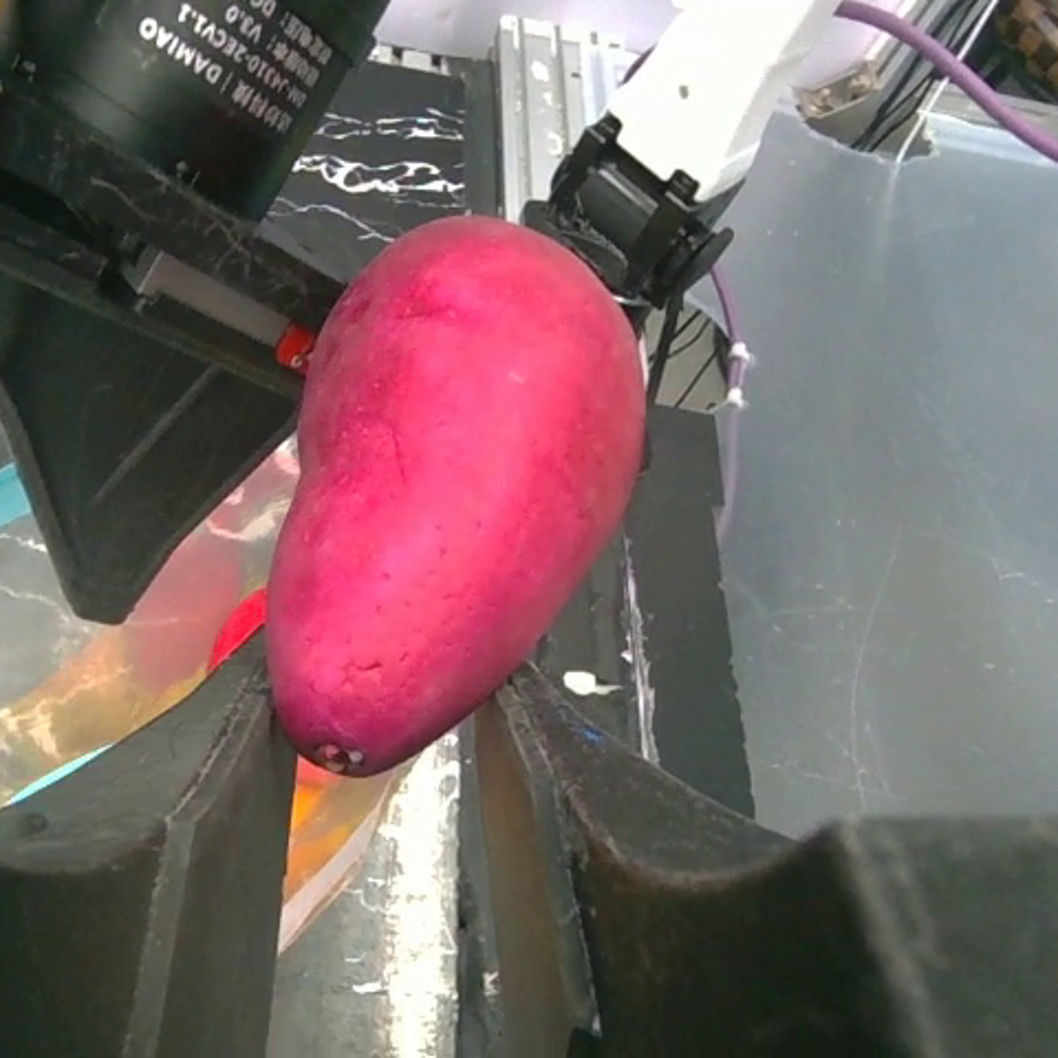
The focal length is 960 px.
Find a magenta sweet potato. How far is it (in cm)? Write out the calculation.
Position in the image: (472, 413)
Endpoints: (412, 754), (509, 225)
Apparent span = √((509 - 412)² + (754 - 225)²) = 538 px
Actual span ≈ 6.9 cm
Depth = focal length · actual span / apparent span = 960 · 6.9 / 538 = 12.3 cm
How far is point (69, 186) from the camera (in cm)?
14.1
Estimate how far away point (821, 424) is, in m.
0.597
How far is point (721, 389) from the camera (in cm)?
59.0
